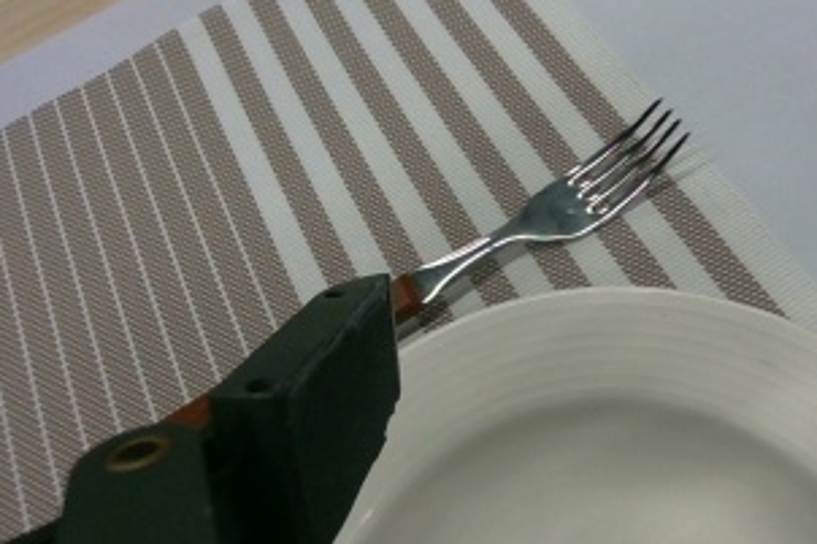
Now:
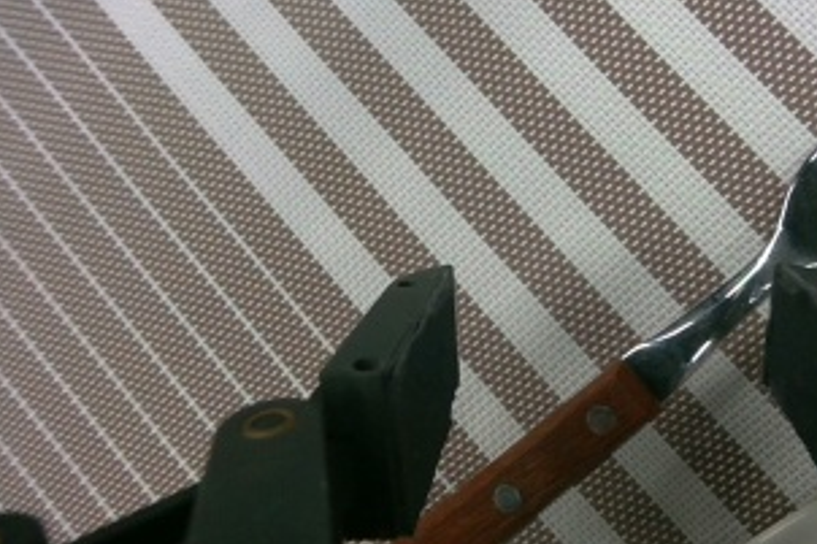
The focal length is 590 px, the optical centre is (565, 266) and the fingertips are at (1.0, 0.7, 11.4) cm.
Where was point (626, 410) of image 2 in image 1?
[402, 302]
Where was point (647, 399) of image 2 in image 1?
[416, 297]
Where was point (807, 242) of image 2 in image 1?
[532, 227]
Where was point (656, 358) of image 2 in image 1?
[428, 276]
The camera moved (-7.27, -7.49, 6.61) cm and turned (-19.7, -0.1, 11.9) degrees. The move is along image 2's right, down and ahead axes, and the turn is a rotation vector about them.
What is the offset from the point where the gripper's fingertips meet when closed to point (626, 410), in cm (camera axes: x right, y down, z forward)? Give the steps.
In image 1: (402, 302)
Lens distortion: small
With the camera's turn undone = (402, 302) rotated by (19.7, 0.1, -11.9) degrees = (388, 131)
Parallax in y = 131 − 410 = -279 px
Pixels from centre = 131 − 266 = -135 px
Depth = (focal length × move down − pixels from centre × move ahead) ÷ parallax = (590 × (-7.49) − (-135) × 6.61) ÷ (-279) = (-4419.1 − (-892.35)) ÷ (-279) = -3526.75 ÷ (-279) = 12.6 cm
Right of the camera = (x − centre x) × depth ÷ focal length = (626 − 565) × 12.6 ÷ 590 = 1.3 cm
Down from the camera = (y − centre y) × depth ÷ focal length = (410 − 266) × 12.6 ÷ 590 = 3.1 cm
From the fingertips = (right, down, depth) − fingertips = (1.3, 3.1, 12.6) − (1.0, 0.7, 11.4) = (0.3, 2.4, 1.2) cm
If I closed now, would that point be between the fingertips? no
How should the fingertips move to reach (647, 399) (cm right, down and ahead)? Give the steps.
In image 1: (416, 297)
Lens distortion: small
With the camera's turn undone = (416, 297) rotated by (19.7, 0.1, -11.9) degrees = (400, 123)
Parallax in y = 123 − 399 = -276 px
Pixels from centre = 123 − 266 = -143 px
Depth = (focal length × move down − pixels from centre × move ahead) ÷ parallax = (590 × (-7.49) − (-143) × 6.61) ÷ (-276) = (-4419.1 − (-945.23)) ÷ (-276) = -3473.87 ÷ (-276) = 12.6 cm
Right of the camera = (x − centre x) × depth ÷ focal length = (647 − 565) × 12.6 ÷ 590 = 1.8 cm
Down from the camera = (y − centre y) × depth ÷ focal length = (399 − 266) × 12.6 ÷ 590 = 2.8 cm
From the fingertips = (right, down, depth) − fingertips = (1.8, 2.8, 12.6) − (1.0, 0.7, 11.4) = (0.8, 2.1, 1.2) cm
If I closed now, would that point be between the fingertips? no
